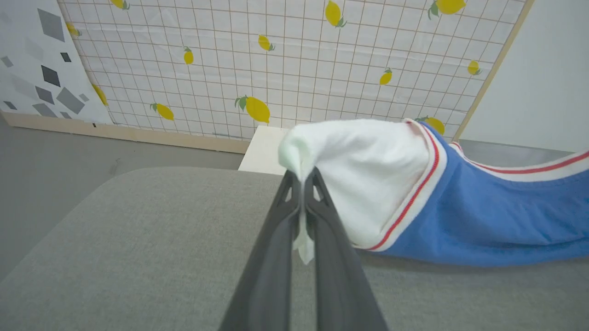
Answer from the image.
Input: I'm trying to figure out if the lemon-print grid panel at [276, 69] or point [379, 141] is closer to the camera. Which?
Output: Point [379, 141].
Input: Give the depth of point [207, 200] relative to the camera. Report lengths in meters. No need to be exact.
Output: Around 0.25 meters.
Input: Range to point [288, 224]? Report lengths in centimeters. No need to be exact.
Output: Around 7 centimeters.
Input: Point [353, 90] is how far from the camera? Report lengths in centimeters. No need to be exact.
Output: Around 68 centimeters.
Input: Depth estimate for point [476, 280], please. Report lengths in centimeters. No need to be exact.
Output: Around 19 centimeters.
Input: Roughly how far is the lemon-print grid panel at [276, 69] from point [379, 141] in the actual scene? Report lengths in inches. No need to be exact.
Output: Around 24 inches.
